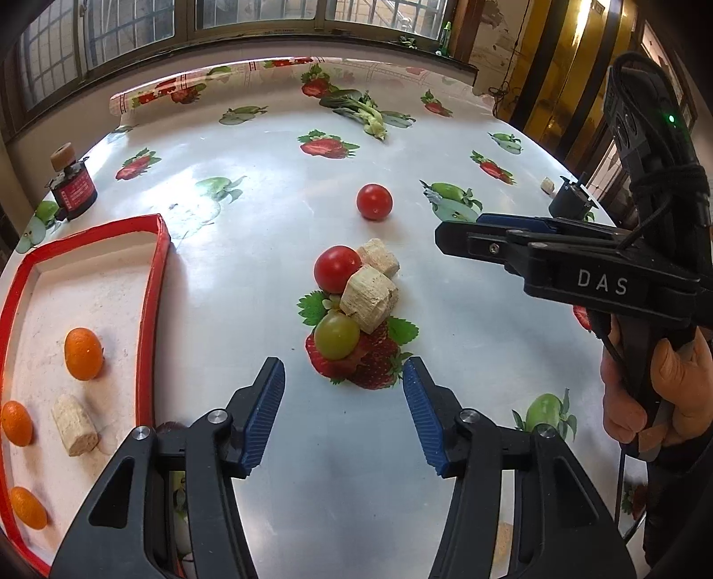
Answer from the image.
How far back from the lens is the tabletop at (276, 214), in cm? 23.0
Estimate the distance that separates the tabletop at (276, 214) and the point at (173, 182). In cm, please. 14.5
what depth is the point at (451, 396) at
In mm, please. 84
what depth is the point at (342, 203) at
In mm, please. 248
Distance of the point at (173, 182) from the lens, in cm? 24.9
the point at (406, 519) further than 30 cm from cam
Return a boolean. False
